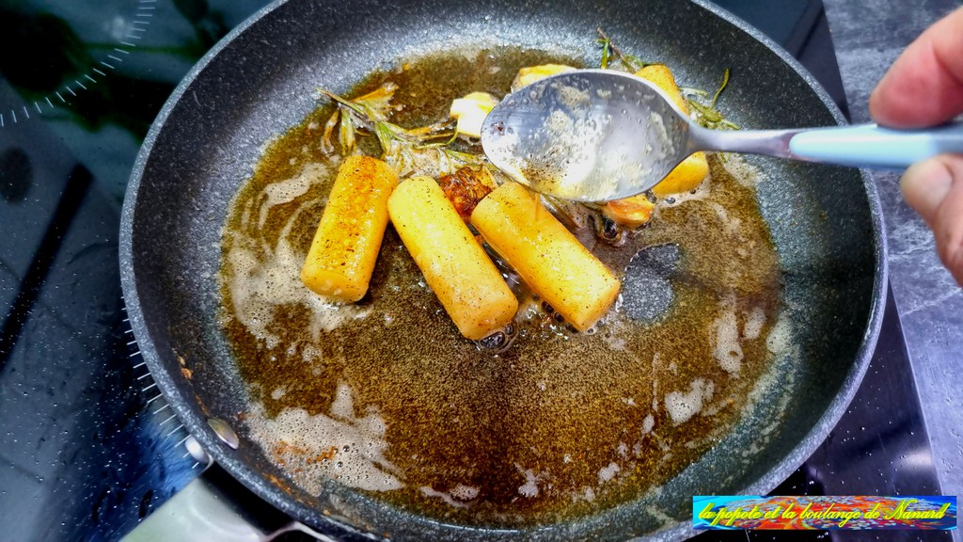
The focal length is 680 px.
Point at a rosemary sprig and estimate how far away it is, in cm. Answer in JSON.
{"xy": [394, 135], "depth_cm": 26.2}
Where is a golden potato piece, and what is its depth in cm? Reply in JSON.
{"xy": [451, 258], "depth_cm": 22.2}
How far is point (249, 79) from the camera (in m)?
0.265
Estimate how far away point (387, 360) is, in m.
0.228
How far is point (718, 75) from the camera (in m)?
0.280
